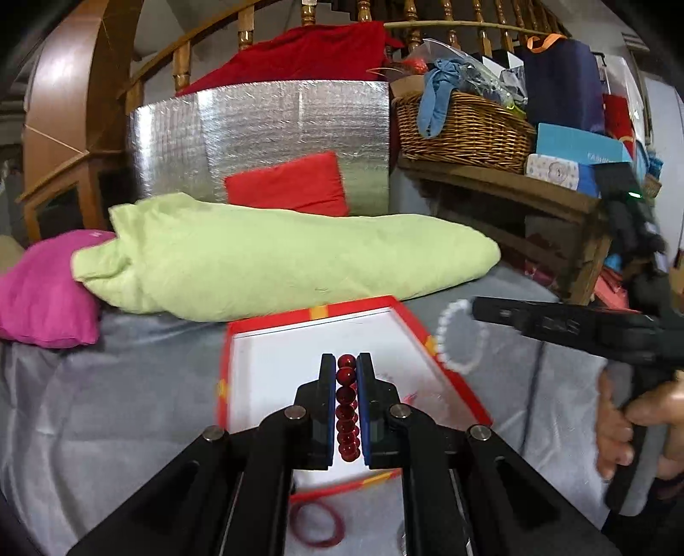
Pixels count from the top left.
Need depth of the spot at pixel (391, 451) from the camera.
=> 6.3 centimetres
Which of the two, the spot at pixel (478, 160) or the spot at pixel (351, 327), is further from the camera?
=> the spot at pixel (478, 160)
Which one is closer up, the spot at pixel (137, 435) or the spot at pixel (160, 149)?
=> the spot at pixel (137, 435)
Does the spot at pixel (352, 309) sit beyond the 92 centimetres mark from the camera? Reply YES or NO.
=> NO
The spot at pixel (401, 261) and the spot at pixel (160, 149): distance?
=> 91.9 centimetres
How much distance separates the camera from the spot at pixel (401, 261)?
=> 44.6 centimetres
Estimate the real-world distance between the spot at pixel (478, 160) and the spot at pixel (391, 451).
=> 77.8 centimetres
